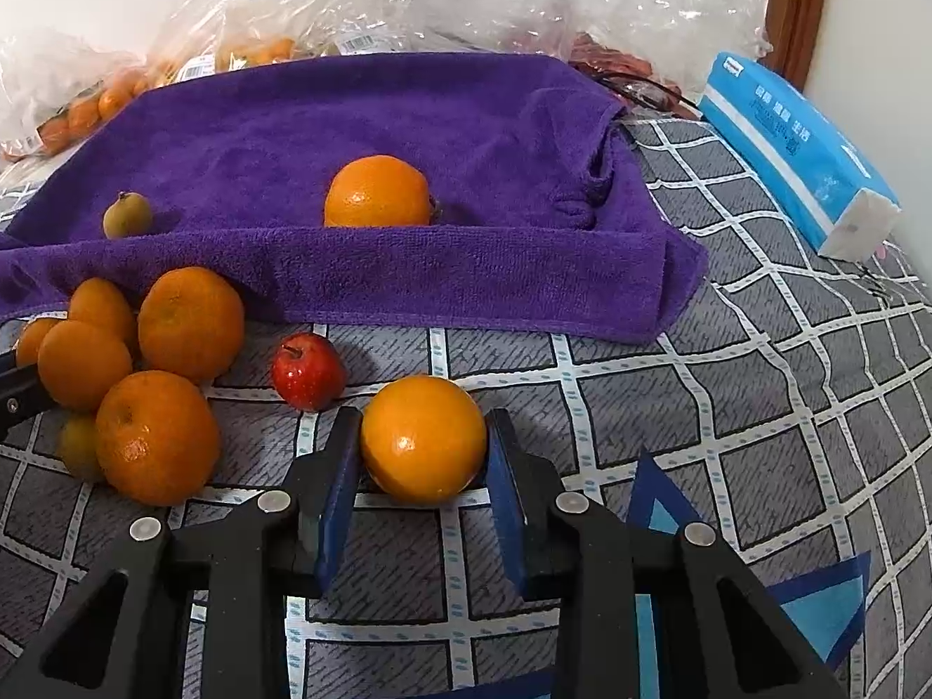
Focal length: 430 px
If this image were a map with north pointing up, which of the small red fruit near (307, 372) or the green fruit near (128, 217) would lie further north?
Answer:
the green fruit
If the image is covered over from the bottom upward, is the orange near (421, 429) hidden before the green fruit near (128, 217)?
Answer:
yes
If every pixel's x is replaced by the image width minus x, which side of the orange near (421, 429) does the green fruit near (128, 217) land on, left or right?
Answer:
right
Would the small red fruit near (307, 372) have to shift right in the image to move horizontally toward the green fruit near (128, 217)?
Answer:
no
